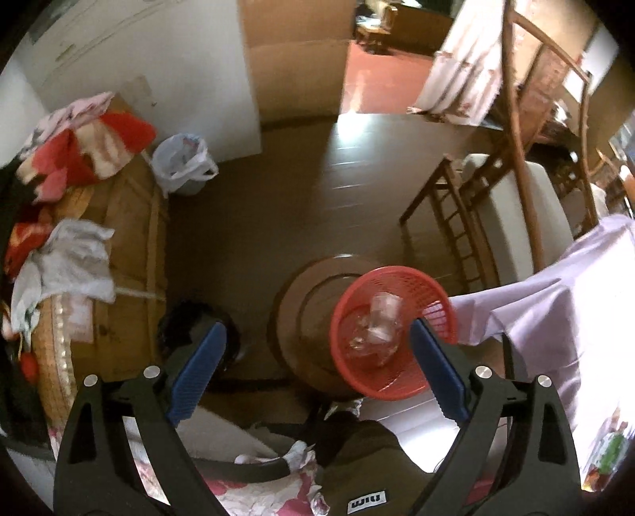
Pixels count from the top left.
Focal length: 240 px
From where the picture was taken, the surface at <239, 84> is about 722 millimeters away.
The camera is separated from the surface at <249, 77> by 730 millimeters.
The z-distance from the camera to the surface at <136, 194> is 689 millimeters.
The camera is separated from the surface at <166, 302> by 860 millimeters.
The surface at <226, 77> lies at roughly 675 millimeters from the camera.
